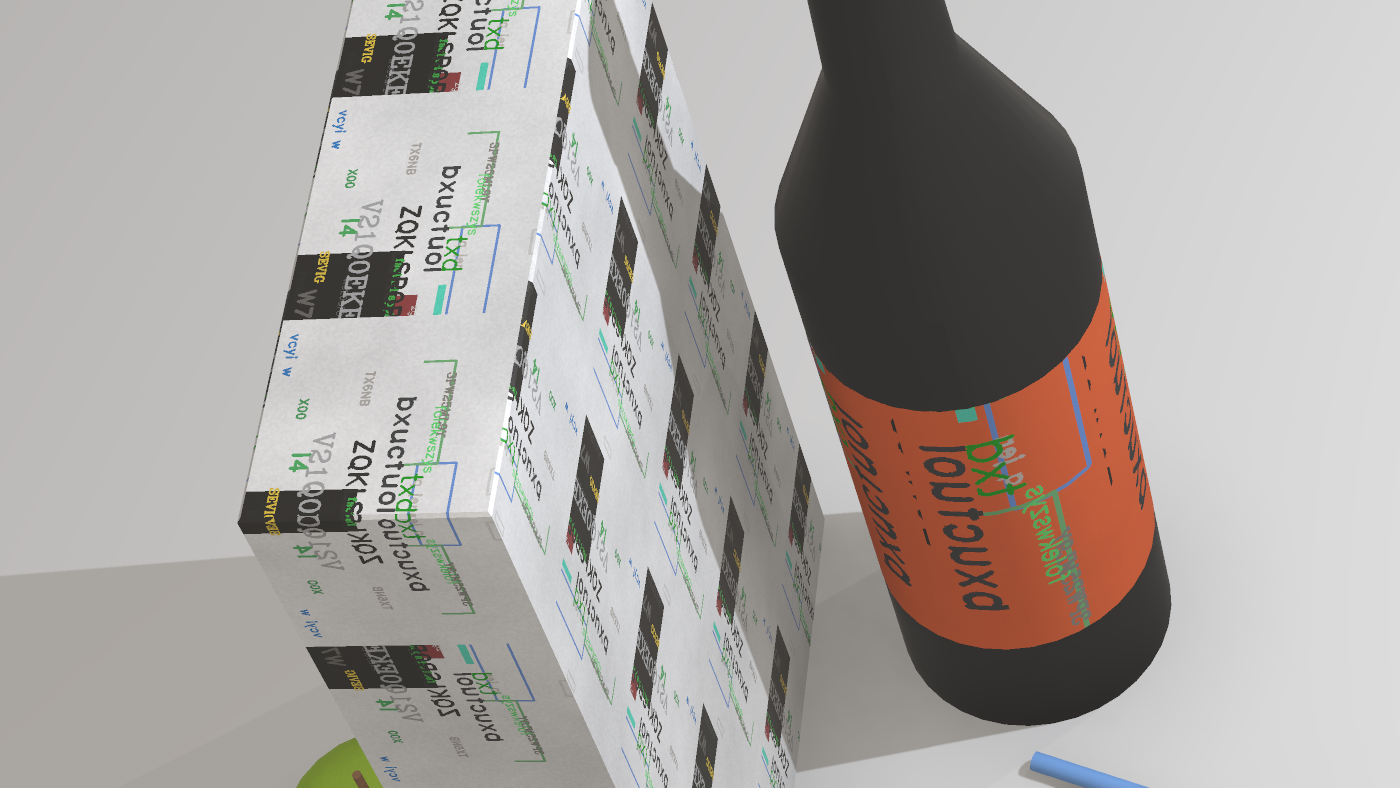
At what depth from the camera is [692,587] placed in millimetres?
954

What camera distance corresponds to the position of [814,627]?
3.578 ft

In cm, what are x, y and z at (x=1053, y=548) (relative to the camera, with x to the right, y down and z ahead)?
(9.1, 4.0, 99.1)

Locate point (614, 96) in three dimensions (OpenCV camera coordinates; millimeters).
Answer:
(-20, -69, 895)

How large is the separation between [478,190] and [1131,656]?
0.949 feet

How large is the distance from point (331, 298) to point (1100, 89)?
413 millimetres

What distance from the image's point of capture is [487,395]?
80.7 centimetres

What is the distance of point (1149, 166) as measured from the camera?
1.163m

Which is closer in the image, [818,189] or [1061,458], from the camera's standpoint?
[818,189]

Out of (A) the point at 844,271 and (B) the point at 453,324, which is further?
(A) the point at 844,271

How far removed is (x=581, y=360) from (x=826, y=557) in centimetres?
25.7

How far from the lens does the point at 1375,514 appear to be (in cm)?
107.3

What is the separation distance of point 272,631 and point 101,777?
0.214 feet

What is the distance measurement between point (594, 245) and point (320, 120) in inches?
15.34

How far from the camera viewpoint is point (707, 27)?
1.234m

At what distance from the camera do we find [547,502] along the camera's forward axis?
830mm

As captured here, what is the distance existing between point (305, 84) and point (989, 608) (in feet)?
1.176

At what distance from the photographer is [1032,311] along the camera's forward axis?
918 mm

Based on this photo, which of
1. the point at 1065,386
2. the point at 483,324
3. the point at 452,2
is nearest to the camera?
the point at 483,324

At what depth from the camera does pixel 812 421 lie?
1133 mm

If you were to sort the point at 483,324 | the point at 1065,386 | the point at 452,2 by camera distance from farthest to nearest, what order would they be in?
the point at 1065,386 → the point at 452,2 → the point at 483,324

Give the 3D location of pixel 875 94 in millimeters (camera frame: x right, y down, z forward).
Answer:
(40, -68, 878)
